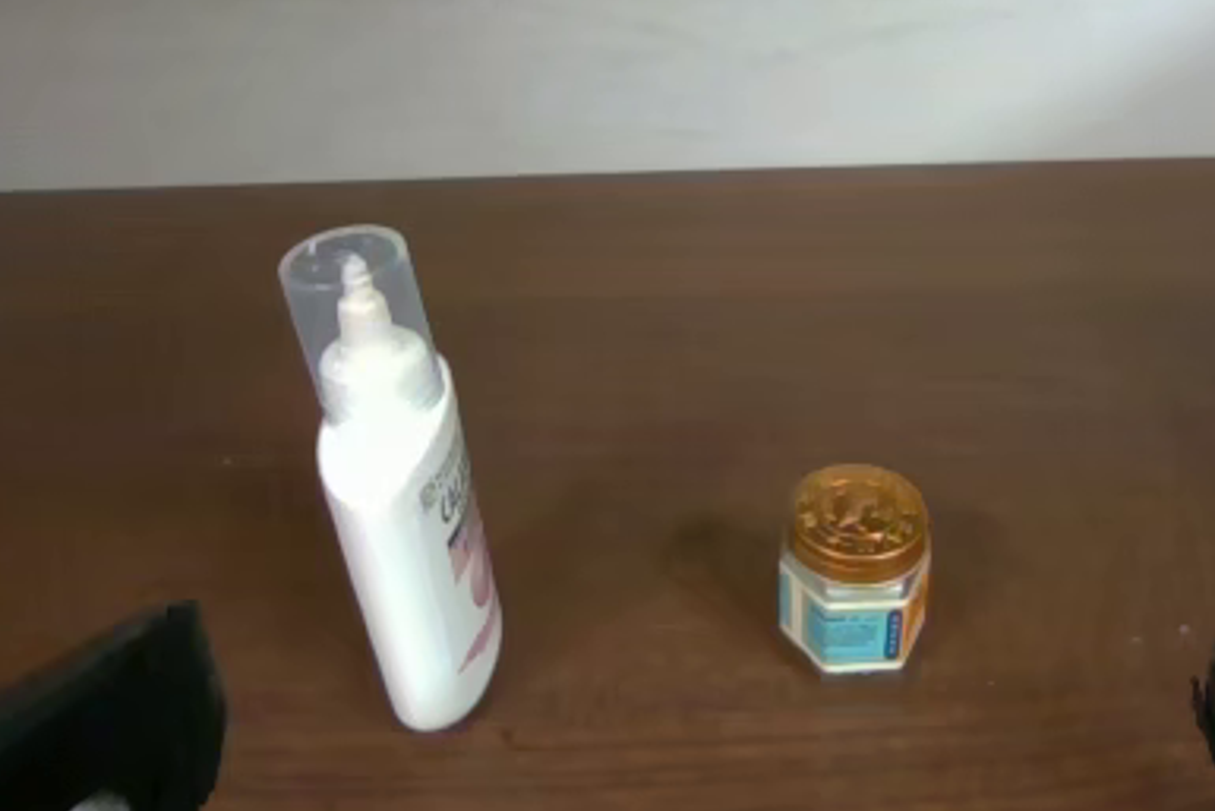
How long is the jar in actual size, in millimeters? ~59 mm.
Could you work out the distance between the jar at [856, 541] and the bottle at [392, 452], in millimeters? ~125 mm.
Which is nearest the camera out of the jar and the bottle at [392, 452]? The bottle.
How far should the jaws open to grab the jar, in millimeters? ~42 mm.
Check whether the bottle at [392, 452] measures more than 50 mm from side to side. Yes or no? No.
